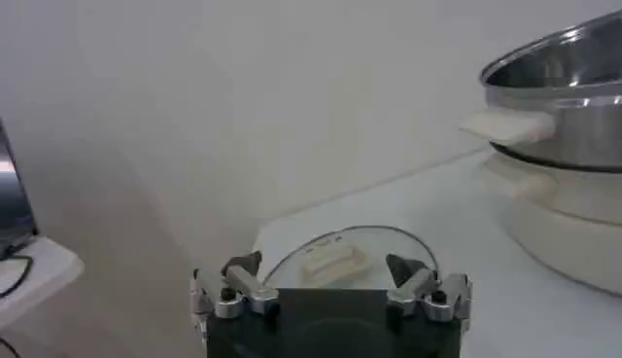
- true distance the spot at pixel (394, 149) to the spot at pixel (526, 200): 14.3 inches.
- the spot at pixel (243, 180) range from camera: 28.8 inches.
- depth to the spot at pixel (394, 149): 27.3 inches.
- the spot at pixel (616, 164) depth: 9.6 inches.
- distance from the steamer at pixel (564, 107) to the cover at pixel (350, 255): 12.4 inches.
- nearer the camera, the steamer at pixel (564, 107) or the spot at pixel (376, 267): The steamer at pixel (564, 107).
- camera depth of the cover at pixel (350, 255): 18.8 inches.
